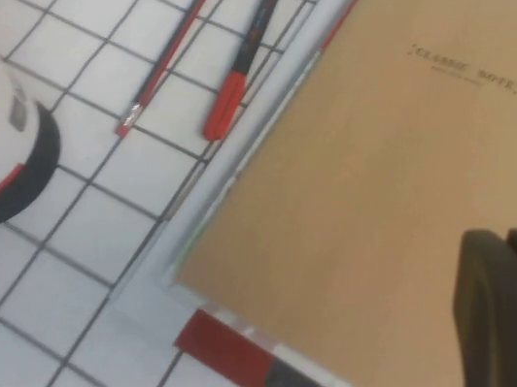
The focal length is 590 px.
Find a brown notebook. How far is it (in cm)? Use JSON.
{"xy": [382, 145], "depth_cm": 29.6}
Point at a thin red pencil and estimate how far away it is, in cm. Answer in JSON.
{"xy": [183, 27], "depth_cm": 36.6}
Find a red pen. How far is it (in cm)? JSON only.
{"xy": [251, 44], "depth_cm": 35.2}
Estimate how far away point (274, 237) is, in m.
0.283
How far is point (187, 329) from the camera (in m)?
0.284
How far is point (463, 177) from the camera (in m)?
0.283
